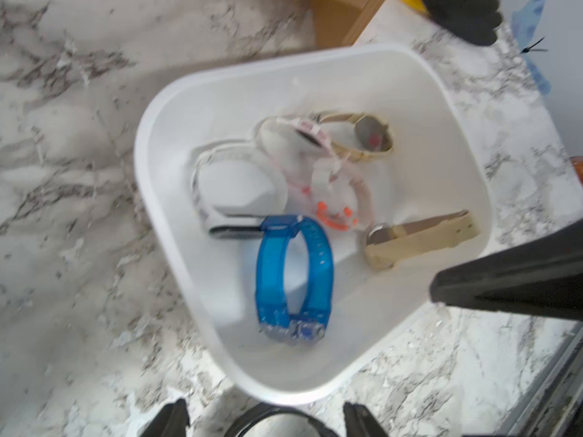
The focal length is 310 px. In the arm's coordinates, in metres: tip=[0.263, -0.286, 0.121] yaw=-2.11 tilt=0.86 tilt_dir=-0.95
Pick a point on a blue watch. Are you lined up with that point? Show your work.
Blue watch: pixel (268, 276)
Spot straight below the gripper: (188, 381)
Offset right in the picture ≈ 0.036 m
Offset up in the picture ≈ 0.055 m
Picture right, in the arm's axes = (cos(yaw), sin(yaw)) = (cos(-2.11), sin(-2.11)) = (-0.513, -0.858)
Picture up, in the arm's axes = (-sin(yaw), cos(yaw)) = (0.858, -0.513)
Move = offset right · picture right + offset up · picture up = 0.036 · (-0.513, -0.858) + 0.055 · (0.858, -0.513) = (0.029, -0.059) m
New position = tip + move = (0.263, -0.286) + (0.029, -0.059) = (0.292, -0.345) m
Length of the move = √(0.029² + (-0.059)²) = 0.066 m
Lined up (within 0.02 m)? 0.066 ≥ 0.02, so no
